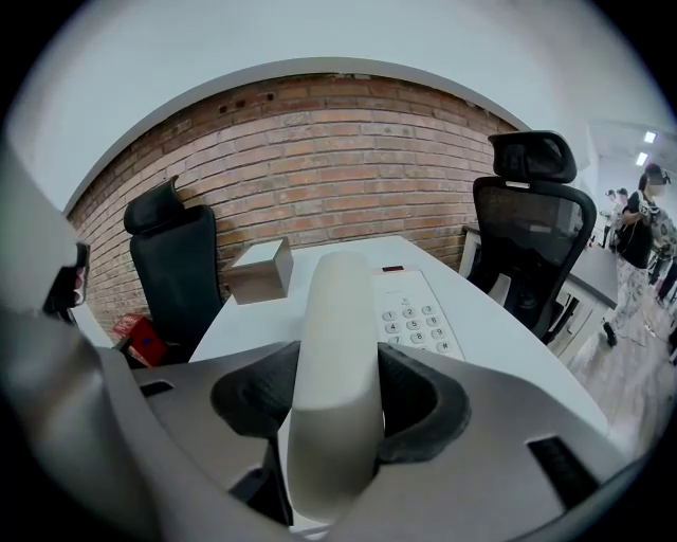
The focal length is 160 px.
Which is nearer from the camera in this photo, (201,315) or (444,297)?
(444,297)

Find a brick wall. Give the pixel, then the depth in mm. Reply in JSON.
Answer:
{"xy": [316, 160], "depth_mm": 551}

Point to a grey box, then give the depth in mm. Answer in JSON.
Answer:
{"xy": [260, 269], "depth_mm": 323}

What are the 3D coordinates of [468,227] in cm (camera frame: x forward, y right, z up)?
(75.0, 72.4, 22.7)

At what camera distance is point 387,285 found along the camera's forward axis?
0.824 feet

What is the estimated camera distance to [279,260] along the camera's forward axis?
36.1cm

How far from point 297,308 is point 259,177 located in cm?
53.7

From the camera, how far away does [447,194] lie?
0.684 m

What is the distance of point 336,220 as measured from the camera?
2.172 ft

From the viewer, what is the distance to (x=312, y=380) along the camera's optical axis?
75 mm

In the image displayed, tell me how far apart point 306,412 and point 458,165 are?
102.9 cm

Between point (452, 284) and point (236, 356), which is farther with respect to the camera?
point (452, 284)

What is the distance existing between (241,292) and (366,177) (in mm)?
609

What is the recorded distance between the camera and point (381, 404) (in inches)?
2.79

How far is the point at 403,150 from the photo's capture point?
0.575 metres

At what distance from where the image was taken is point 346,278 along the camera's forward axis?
4.49 inches

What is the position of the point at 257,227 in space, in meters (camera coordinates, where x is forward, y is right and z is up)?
(0.616, -0.344, 0.168)

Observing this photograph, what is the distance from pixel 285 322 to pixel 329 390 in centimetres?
24.4

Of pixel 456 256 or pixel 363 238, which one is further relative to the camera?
pixel 456 256
